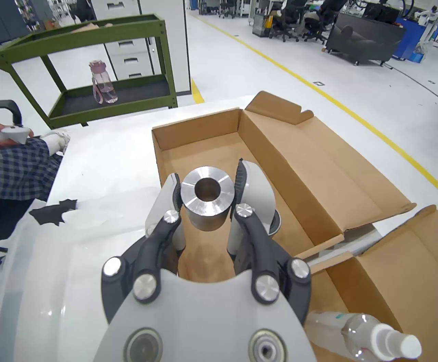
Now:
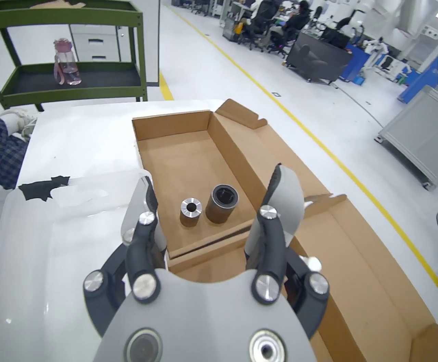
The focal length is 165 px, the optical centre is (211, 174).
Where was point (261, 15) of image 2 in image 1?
[292, 4]
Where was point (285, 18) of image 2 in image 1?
[320, 2]
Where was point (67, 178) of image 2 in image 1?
[75, 201]
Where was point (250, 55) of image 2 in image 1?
[284, 47]
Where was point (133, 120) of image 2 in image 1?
[153, 129]
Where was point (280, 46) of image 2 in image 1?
[317, 32]
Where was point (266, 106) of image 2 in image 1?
[307, 97]
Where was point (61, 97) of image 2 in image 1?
[101, 115]
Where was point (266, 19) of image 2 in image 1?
[298, 7]
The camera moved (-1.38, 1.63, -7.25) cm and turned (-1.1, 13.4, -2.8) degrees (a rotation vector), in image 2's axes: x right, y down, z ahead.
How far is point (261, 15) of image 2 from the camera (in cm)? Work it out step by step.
Same point in image 1: (292, 4)
Lens distortion: too large to triangulate
Estimated depth ≈ 308.1 cm
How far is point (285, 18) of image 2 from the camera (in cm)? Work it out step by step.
Same point in image 1: (320, 2)
Lens distortion: too large to triangulate
Estimated depth ≈ 319.6 cm
